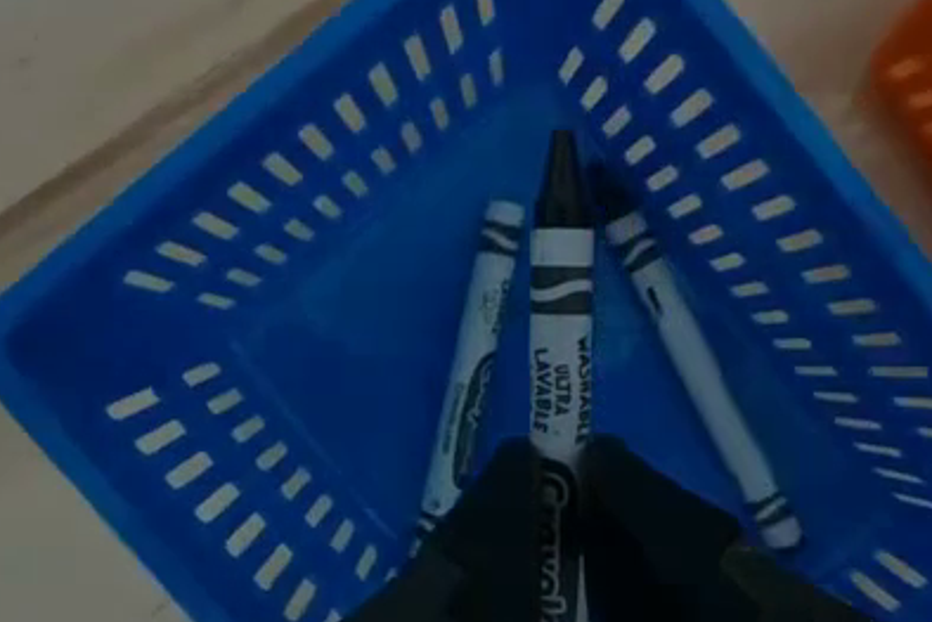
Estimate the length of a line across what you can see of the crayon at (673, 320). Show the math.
Real size ≈ 9.2 cm
Endpoints: (594, 165), (790, 549)
Size in pixels = √((790 - 594)² + (549 - 165)²) = 431 px
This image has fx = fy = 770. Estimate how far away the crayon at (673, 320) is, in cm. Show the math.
Depth = focal length · real size / size in pixels = 770 · 9.2 / 431 = 16.4 cm
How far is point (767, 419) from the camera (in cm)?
16.8
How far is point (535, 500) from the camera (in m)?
0.08
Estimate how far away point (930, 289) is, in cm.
11.1
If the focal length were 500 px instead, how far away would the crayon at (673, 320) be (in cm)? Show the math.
Depth = focal length · real size / size in pixels = 500 · 9.2 / 431 = 10.7 cm
